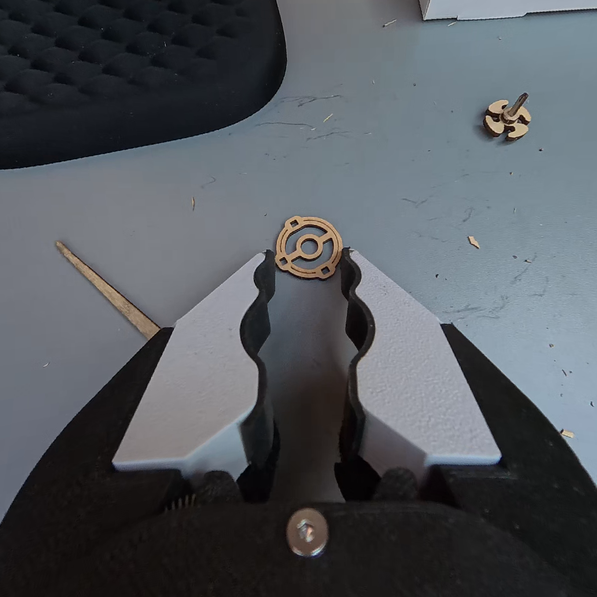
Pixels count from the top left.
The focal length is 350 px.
which one is more distant point (537, 328) or point (381, 125) point (381, 125)
which one is more distant point (249, 106) or point (502, 440) point (249, 106)
what depth is point (248, 105) at roughly 6.7 inches
What's the depth of the thin wooden stick seen at (105, 288) in this frame? roughly 6.0 inches
distance camera the peg seen at (507, 121) roughly 6.3 inches
Depth estimate for point (258, 23), please. roughly 6.7 inches
How far away does point (592, 114) sit from the point where this was shot? roughly 6.6 inches
